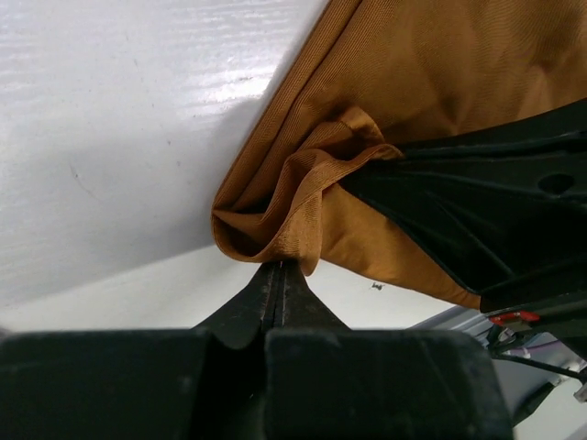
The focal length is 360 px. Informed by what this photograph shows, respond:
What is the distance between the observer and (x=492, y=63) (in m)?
0.165

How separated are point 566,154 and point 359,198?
0.075m

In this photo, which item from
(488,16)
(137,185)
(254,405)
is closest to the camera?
(254,405)

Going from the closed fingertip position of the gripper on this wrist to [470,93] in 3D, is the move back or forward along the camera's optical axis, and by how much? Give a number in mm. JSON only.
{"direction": "forward", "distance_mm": 21}

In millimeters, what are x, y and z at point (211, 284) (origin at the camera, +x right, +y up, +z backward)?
(-40, -28, -170)

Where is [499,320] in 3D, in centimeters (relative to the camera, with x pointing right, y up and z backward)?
(8.4, -3.9, -14.6)

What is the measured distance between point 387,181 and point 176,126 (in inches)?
3.22

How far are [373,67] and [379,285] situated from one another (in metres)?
0.145

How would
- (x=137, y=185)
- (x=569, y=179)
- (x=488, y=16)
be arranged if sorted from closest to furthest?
(x=569, y=179) < (x=137, y=185) < (x=488, y=16)

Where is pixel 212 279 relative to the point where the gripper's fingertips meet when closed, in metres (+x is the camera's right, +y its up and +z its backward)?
(-0.033, -0.009, -0.019)

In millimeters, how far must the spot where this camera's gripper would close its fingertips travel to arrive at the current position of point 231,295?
45

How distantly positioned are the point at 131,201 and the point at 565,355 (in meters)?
0.714

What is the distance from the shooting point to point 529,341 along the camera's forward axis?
1.579 feet

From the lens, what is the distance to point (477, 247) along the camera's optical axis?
14.2 centimetres

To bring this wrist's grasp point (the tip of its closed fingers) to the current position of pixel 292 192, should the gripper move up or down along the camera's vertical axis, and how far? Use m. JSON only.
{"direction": "up", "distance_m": 0.028}

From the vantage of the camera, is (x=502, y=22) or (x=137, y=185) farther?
(x=502, y=22)

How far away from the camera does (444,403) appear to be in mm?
30

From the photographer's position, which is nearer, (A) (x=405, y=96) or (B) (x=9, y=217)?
(B) (x=9, y=217)

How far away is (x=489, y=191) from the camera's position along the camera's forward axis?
0.393 feet

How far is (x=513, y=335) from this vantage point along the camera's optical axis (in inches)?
15.47

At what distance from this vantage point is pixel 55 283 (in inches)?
5.27

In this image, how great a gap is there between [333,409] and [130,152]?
115 mm

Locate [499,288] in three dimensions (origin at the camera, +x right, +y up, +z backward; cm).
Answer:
(8.2, -2.5, -14.3)

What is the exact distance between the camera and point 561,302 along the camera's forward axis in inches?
4.78

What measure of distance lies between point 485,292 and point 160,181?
0.449 feet

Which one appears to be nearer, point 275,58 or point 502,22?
point 275,58

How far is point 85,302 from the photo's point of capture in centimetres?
14.4
